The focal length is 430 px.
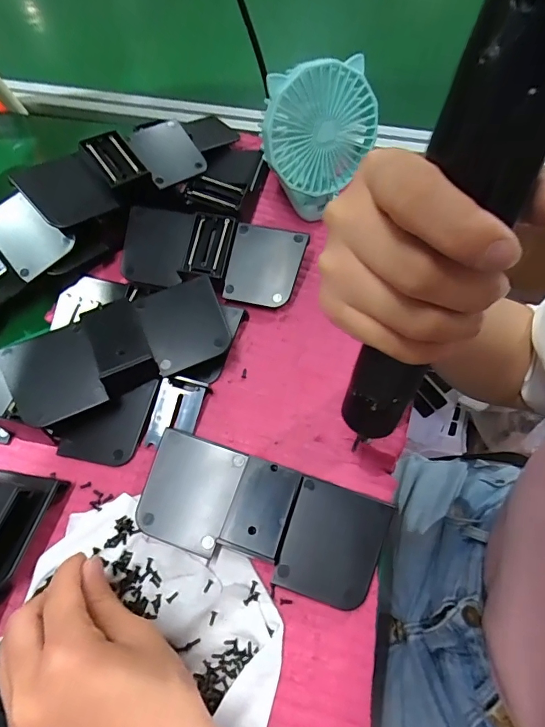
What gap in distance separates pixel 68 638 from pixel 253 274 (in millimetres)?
284

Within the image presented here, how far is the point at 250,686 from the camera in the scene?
0.831 feet

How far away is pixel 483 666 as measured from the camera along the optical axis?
364mm

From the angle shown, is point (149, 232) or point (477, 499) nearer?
point (149, 232)

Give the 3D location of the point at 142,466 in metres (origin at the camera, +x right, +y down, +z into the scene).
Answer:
(-0.098, 0.077, 0.327)

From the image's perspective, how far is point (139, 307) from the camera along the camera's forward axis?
0.34 metres

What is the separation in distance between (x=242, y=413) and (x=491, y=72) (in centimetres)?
26.6

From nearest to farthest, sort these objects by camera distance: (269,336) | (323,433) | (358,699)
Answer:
(358,699) < (323,433) < (269,336)

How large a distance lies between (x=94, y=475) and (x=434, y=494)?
378 millimetres

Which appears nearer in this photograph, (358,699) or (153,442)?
(358,699)

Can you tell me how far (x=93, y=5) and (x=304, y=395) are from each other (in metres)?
1.50

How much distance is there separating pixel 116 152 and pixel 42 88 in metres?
0.28

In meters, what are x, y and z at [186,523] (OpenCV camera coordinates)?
(-0.057, 0.107, 0.289)

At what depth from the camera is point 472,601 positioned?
37.9 centimetres

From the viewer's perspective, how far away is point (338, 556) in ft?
0.92

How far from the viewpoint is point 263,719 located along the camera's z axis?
25.1 centimetres

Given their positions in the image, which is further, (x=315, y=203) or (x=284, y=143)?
(x=315, y=203)

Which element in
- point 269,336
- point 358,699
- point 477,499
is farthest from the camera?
point 477,499

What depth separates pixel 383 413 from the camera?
0.23 m

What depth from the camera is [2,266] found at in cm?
36.3

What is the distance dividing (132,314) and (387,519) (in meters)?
0.23

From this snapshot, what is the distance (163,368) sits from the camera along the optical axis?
1.065 feet

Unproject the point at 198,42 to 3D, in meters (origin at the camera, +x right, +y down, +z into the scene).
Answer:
(-0.193, -0.830, 1.122)
